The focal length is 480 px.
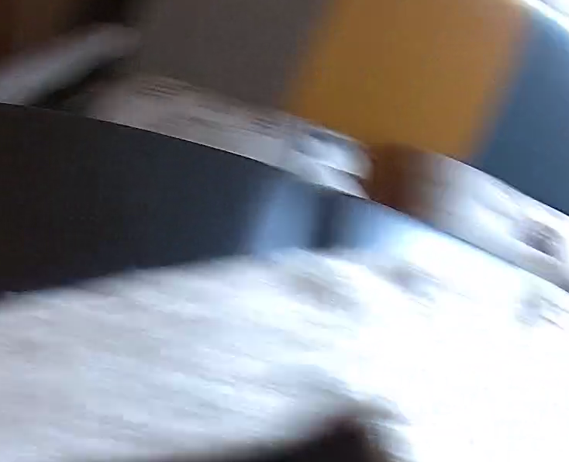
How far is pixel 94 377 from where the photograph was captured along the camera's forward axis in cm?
19.2

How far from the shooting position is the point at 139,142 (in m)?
0.399

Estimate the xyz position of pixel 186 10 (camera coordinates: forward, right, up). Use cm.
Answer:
(87.5, -20.4, 45.1)

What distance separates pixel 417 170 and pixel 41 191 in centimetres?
66.3

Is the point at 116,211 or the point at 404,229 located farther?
the point at 404,229

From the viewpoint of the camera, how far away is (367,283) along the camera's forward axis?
296 mm

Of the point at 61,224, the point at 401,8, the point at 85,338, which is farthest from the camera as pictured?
the point at 401,8

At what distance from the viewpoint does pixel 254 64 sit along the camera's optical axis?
2.960 ft

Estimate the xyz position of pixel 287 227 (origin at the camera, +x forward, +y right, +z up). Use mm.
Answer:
(331, 2, 2)

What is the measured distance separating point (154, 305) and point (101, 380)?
0.180 feet

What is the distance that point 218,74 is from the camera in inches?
35.96

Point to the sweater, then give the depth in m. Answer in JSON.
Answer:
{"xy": [101, 390], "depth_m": 0.187}

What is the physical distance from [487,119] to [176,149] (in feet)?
2.318

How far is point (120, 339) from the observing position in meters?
0.213

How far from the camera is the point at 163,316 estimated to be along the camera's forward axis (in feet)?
0.762

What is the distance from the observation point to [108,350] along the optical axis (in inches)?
8.13

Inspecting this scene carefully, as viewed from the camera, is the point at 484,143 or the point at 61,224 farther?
the point at 484,143

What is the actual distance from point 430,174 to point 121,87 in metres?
0.535
